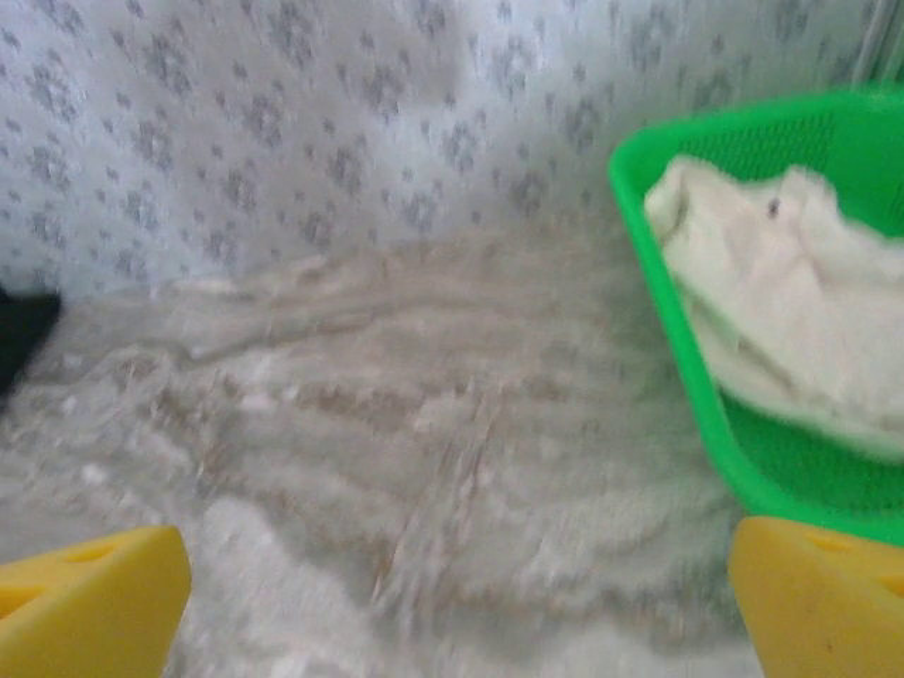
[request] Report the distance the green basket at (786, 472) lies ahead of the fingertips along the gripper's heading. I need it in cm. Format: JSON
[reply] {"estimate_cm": 21.4}
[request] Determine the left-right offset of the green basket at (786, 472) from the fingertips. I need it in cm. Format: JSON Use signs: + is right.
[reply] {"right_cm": 21.5}
